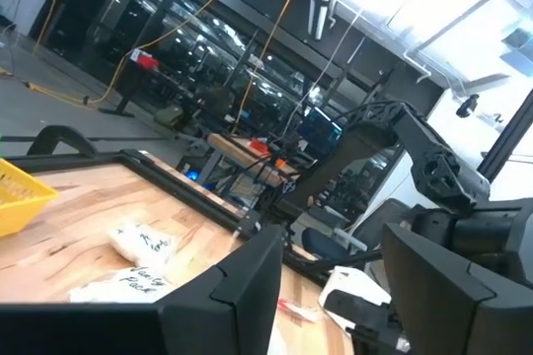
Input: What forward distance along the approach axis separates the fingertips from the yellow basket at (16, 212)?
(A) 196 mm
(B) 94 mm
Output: A
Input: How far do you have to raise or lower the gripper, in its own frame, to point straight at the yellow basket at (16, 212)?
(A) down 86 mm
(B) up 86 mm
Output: A
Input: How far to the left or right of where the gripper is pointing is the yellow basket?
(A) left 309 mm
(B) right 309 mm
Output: A
